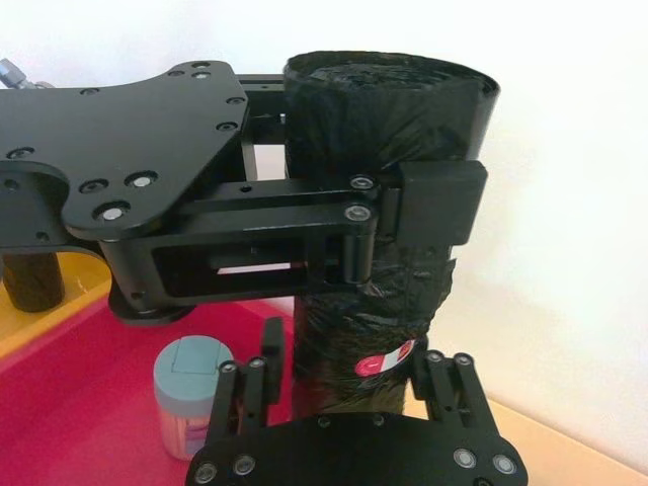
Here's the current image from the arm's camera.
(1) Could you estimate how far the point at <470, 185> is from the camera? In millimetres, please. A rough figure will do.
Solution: ~89 mm
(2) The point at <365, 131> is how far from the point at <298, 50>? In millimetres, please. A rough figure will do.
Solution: ~183 mm
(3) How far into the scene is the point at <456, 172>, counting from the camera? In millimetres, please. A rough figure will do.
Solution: ~88 mm
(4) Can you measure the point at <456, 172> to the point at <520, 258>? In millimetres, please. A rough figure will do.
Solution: ~173 mm
